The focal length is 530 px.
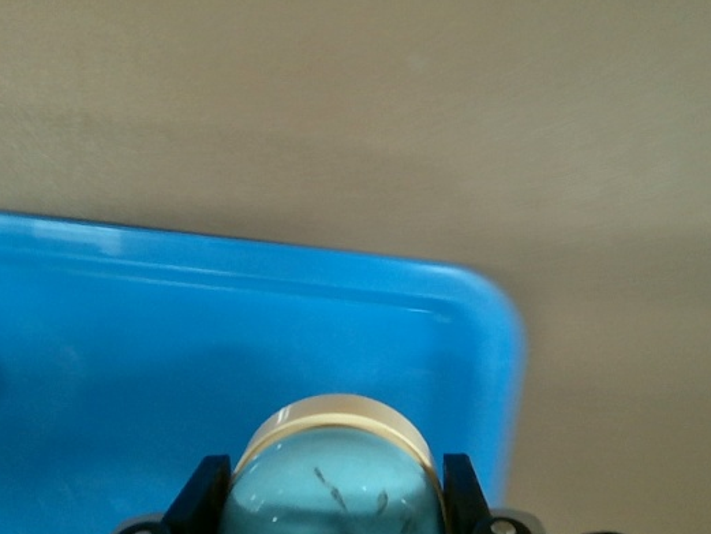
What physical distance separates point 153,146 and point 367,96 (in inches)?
3.72

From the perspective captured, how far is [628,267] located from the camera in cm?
24.0

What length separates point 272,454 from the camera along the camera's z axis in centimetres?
13.0

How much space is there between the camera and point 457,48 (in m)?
0.23

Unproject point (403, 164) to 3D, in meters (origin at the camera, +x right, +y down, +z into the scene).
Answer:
(0.021, -0.045, 0.233)

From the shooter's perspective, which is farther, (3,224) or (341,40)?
(341,40)

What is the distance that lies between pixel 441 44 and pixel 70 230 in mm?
167

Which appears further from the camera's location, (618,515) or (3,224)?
(618,515)

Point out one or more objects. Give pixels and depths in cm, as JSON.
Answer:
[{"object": "bell", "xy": [333, 501], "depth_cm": 12.0}]

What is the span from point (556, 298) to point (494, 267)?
3.3 cm

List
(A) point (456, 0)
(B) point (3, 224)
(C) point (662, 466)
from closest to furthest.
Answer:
(B) point (3, 224) → (A) point (456, 0) → (C) point (662, 466)

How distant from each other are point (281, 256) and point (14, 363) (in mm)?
137

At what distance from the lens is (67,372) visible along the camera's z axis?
0.781 feet

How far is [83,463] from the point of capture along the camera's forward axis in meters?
0.24

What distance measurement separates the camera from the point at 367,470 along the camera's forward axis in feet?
0.41

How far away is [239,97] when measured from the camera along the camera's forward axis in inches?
8.98

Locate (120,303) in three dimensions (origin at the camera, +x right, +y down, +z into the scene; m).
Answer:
(-0.103, 0.016, 0.234)

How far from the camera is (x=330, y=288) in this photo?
23.1 centimetres
